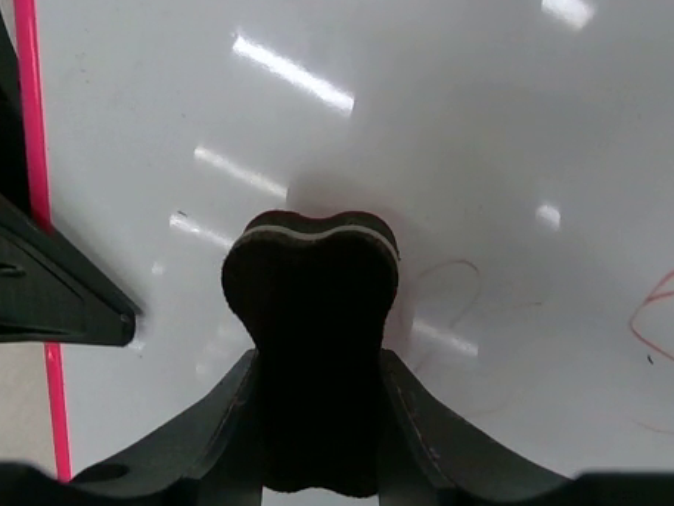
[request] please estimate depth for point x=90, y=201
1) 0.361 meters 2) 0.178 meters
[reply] 2
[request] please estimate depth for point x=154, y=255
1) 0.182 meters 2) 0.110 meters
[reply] 1
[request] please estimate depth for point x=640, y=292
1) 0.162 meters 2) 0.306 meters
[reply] 1
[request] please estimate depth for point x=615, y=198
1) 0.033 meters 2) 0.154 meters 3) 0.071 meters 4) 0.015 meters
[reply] 2
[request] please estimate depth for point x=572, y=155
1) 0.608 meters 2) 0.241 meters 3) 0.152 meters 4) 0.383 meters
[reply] 3
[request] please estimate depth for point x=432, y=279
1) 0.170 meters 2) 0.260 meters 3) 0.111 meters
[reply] 1
